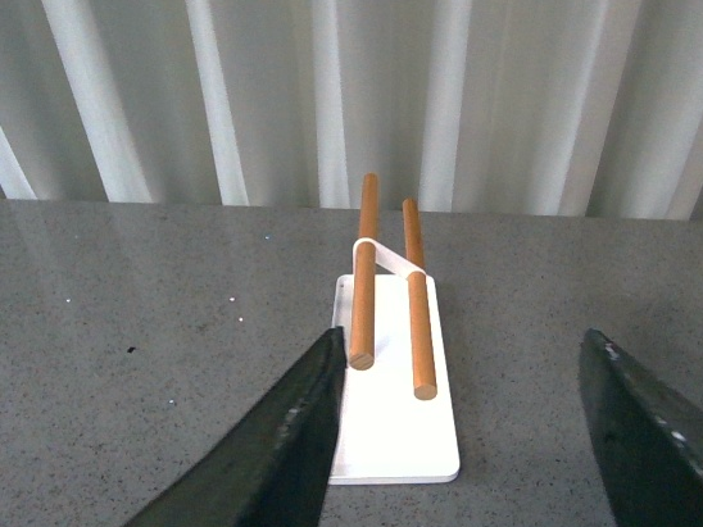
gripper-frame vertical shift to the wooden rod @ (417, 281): Down by 16.3 cm
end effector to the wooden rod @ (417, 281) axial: 26.2 cm
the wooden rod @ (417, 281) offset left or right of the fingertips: Left by 0.3 cm
